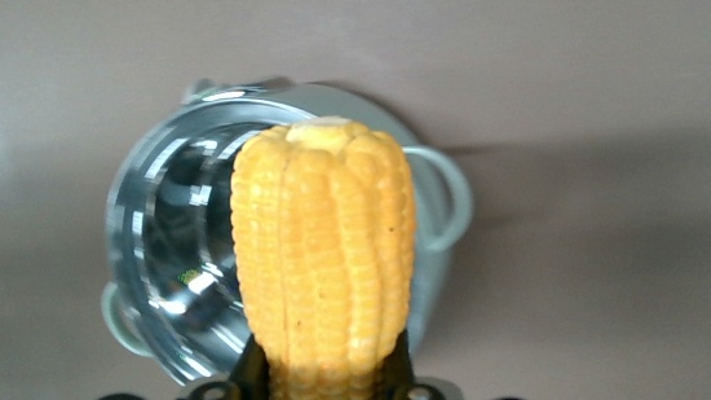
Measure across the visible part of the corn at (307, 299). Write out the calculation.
Physical size ≈ 4.5 cm
Edge pixels: (243, 299), (409, 299)
Size in the image = 409 - 243 = 166 px
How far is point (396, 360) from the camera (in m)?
0.134
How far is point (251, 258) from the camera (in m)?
0.130
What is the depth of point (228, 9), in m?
0.455
